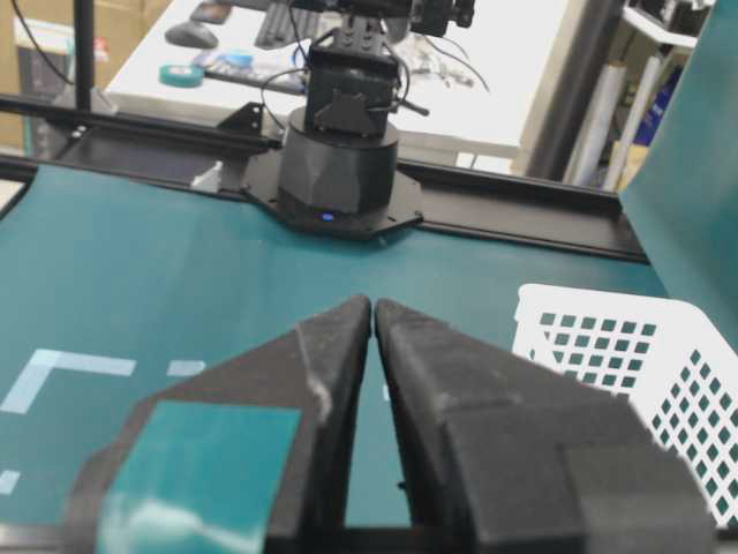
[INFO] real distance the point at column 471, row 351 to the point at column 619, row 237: 86.2 cm.
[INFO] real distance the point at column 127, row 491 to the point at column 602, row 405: 5.5 cm.
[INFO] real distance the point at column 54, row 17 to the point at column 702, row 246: 211.8 cm.
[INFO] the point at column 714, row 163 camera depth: 78.3 cm.
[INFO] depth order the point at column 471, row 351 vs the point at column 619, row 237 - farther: The point at column 619, row 237.
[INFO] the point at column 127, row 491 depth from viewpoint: 7.8 cm.
